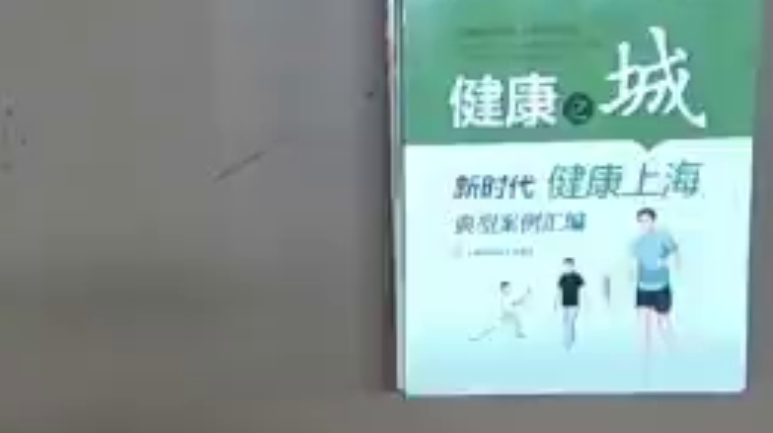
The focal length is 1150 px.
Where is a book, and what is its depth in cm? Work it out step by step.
Position in the image: (579, 45)
Endpoints: (392, 146), (750, 146)
Size in the image = 750 - 392 = 358 px
Actual size ≈ 17.7 cm
Distance from the camera = focal length * actual size / size in the image = 1150 * 17.7 / 358 = 56.9 cm
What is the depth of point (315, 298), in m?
0.623
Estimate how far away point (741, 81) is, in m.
0.557
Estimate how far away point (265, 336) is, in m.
0.627
